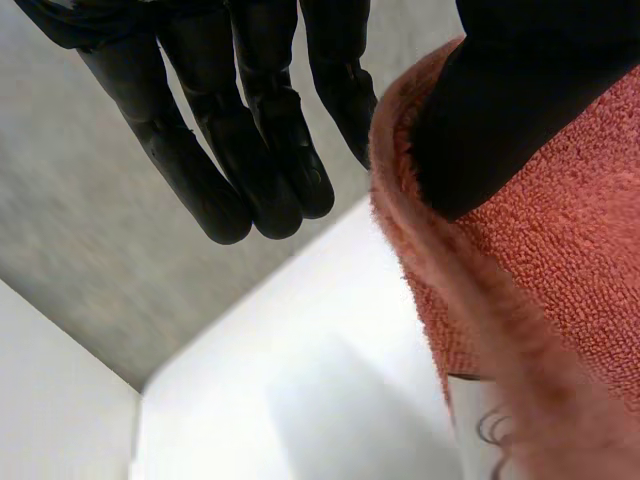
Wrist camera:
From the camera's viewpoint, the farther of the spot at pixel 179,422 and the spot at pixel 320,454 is the spot at pixel 179,422.
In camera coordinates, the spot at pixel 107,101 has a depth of 52.1 centimeters.
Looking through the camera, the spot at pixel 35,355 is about 47.2 centimeters away.
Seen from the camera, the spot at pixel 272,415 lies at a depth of 37.4 centimeters.
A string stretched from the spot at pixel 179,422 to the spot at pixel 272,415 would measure 16.0 centimeters.
